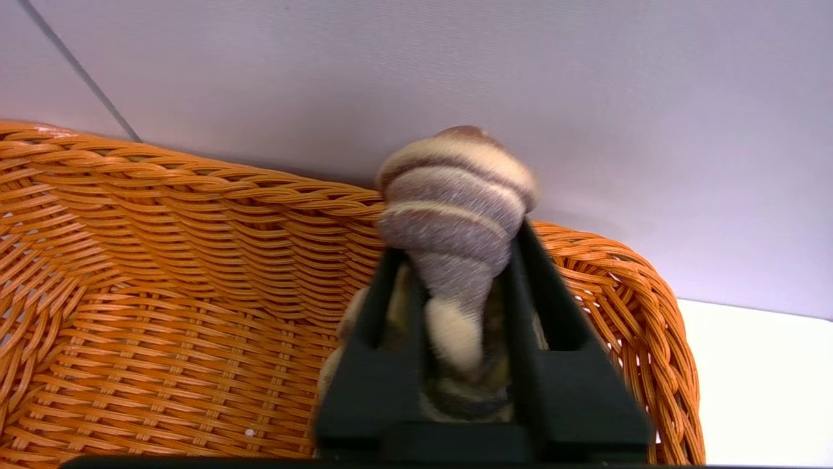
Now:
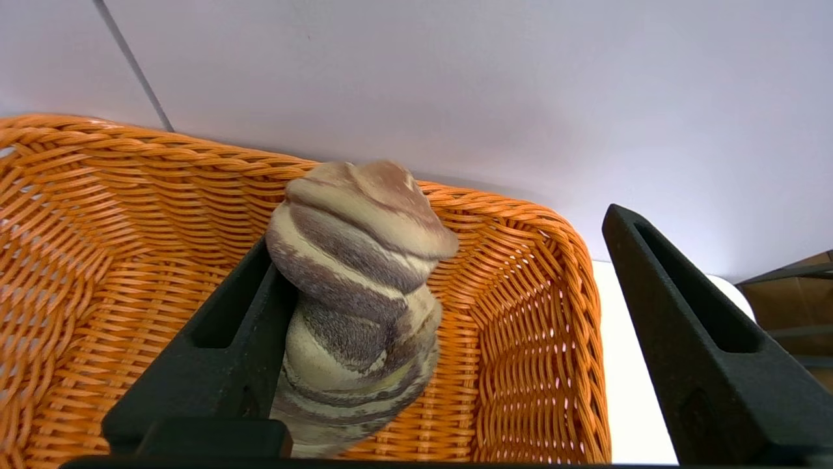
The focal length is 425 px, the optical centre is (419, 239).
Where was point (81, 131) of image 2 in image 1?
[26, 140]
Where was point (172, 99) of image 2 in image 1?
[129, 101]
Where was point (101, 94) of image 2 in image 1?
[42, 94]
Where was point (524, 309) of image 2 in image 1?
hidden
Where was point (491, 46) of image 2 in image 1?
[559, 17]
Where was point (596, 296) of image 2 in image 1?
[691, 370]
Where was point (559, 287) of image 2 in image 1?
[635, 351]
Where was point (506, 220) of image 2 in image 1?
[564, 259]
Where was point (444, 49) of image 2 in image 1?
[487, 23]
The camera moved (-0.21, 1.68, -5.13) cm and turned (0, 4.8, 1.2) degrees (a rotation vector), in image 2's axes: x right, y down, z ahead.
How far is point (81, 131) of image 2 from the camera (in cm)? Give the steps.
In image 1: (26, 140)
Lens distortion: small
Corrected for the turn = (26, 140) rotated by (0, -4.8, -1.2) degrees = (-48, 141)
Shift in x = -48 − 81 = -129 px
Pixels from centre = -48 − 419 = -467 px
Depth = (focal length × move right − pixels from centre × move ahead) / shift = (425 × (-0.21) − (-467) × (-5.13)) / (-129) = (-89.25 − 2395.71) / (-129) = -2484.96 / (-129) = 19.3 cm
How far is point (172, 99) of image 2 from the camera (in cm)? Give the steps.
In image 1: (129, 101)
Lens distortion: small
Corrected for the turn = (129, 101) rotated by (0, -4.8, -1.2) degrees = (70, 99)
Shift in x = 70 − 172 = -102 px
Pixels from centre = 70 − 419 = -349 px
Depth = (focal length × move right − pixels from centre × move ahead) / shift = (425 × (-0.21) − (-349) × (-5.13)) / (-102) = (-89.25 − 1790.37) / (-102) = -1879.62 / (-102) = 18.4 cm
